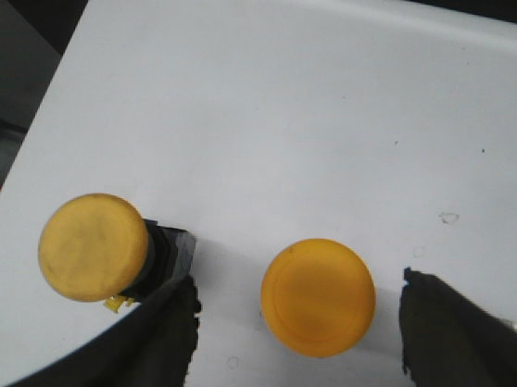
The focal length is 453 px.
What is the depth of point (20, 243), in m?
0.24
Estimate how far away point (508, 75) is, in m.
0.25
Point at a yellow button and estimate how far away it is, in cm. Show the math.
Location: (317, 296)
Endpoints: (318, 239), (318, 357)
Size in pixels = 357 - 239 = 118 px
Actual size ≈ 3.9 cm
Distance from the camera = focal length · actual size / size in pixels = 453 · 3.9 / 118 = 15.0 cm
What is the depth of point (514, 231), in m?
0.23
